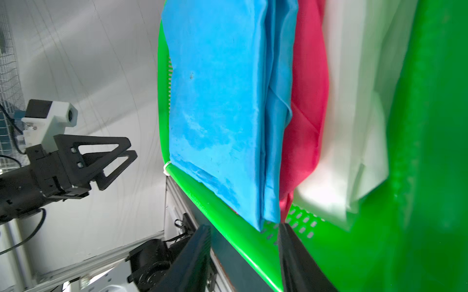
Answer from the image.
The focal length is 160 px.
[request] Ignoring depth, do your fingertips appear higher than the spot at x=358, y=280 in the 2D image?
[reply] yes
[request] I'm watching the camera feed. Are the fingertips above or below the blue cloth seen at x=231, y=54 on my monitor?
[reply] below
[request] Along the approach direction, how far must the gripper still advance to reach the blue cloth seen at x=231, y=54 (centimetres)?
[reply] 9.1
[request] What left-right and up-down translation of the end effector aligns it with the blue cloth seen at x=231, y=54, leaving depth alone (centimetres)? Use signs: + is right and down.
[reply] [-0.9, -8.9]
